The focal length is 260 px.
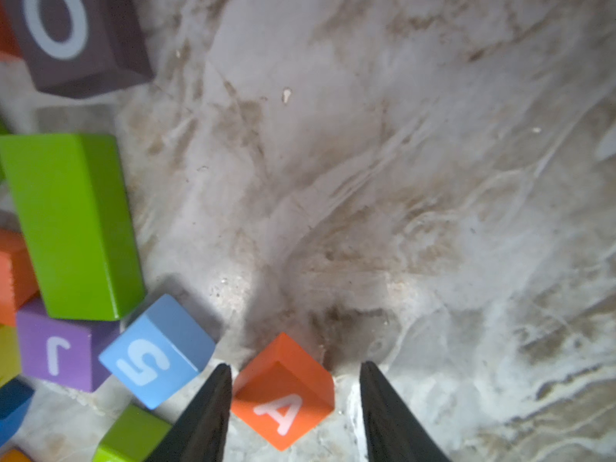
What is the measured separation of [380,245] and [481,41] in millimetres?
62

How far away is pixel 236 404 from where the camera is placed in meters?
0.096

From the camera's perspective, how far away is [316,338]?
10.4 centimetres

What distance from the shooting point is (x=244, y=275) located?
9.8cm

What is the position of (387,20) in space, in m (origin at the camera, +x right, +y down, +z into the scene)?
(0.023, -0.056, 0.075)

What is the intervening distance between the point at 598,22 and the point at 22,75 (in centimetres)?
17.6

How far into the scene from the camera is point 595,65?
7.6 centimetres

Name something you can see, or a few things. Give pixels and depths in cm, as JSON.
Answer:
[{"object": "table", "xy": [412, 180], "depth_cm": 8.6}, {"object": "long green block", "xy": [72, 224], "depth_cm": 8.1}]

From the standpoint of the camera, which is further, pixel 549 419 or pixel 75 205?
pixel 549 419

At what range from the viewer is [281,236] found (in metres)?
0.094

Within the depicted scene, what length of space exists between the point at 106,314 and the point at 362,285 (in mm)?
92

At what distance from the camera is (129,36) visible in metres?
0.072

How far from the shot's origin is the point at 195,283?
0.329 feet

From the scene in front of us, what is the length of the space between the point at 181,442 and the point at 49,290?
0.072m

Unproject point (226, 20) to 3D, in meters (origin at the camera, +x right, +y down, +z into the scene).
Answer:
(-0.025, -0.059, 0.077)

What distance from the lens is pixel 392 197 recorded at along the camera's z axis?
88 mm

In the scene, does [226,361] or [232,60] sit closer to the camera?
[232,60]
